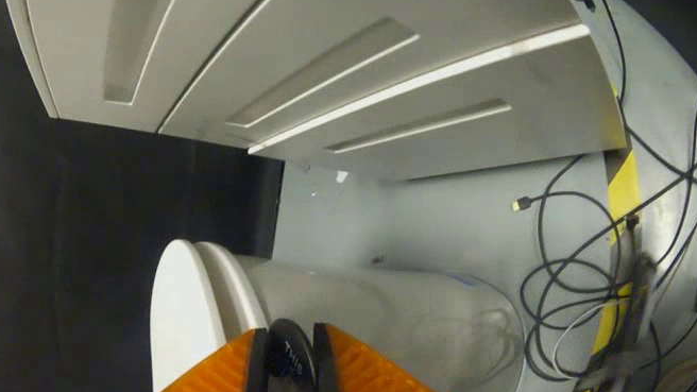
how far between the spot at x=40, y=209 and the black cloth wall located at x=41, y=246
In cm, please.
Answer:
10 centimetres
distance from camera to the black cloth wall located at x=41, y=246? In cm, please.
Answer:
55 centimetres
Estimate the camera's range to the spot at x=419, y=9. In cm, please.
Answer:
13 centimetres
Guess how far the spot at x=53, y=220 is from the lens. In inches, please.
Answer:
23 inches
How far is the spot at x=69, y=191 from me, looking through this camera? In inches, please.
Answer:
24 inches
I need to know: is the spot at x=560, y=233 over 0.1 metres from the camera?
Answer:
Yes
